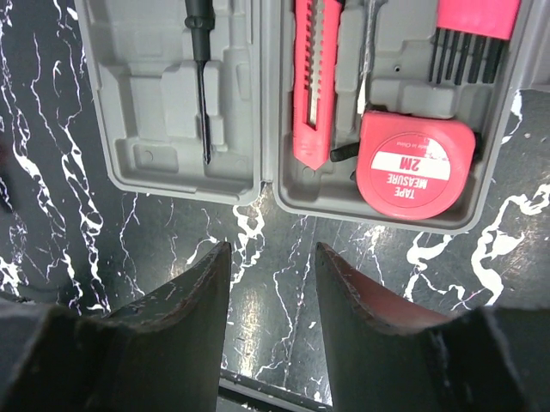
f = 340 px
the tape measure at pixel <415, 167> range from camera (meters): 0.18
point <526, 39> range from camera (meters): 0.15
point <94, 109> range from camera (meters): 0.26
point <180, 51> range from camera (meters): 0.22
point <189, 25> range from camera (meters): 0.19
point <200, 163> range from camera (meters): 0.24
